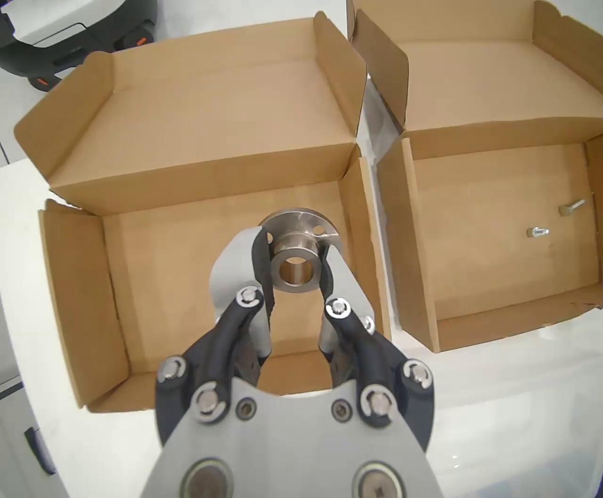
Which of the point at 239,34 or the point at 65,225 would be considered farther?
the point at 239,34

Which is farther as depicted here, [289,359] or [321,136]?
[289,359]

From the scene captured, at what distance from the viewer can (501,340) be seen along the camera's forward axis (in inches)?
11.18

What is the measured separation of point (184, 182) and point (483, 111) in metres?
0.316

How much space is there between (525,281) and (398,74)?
0.300 m

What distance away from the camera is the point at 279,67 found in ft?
0.977

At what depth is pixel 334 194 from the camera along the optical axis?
0.272 meters

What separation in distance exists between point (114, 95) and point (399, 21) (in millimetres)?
419

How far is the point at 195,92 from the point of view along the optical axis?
27.4 cm

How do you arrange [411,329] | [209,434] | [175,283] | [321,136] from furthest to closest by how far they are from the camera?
1. [175,283]
2. [411,329]
3. [321,136]
4. [209,434]

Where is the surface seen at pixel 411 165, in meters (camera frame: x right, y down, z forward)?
(0.110, -0.081, 0.207)

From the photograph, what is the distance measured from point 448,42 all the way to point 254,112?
1.046 feet

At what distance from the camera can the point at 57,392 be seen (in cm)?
27.1

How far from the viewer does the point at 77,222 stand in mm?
235

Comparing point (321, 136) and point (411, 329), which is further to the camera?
point (411, 329)

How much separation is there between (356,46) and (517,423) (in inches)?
22.54

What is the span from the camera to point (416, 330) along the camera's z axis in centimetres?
23.6

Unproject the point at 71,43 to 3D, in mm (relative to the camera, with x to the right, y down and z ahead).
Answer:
(-811, -760, 703)

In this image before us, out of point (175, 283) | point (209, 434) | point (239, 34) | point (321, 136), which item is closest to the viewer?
point (209, 434)

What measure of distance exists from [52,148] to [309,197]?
28.2 centimetres

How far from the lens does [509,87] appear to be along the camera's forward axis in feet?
0.764

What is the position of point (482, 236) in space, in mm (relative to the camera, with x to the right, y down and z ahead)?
(239, -19, 276)

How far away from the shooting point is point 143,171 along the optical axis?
0.689ft
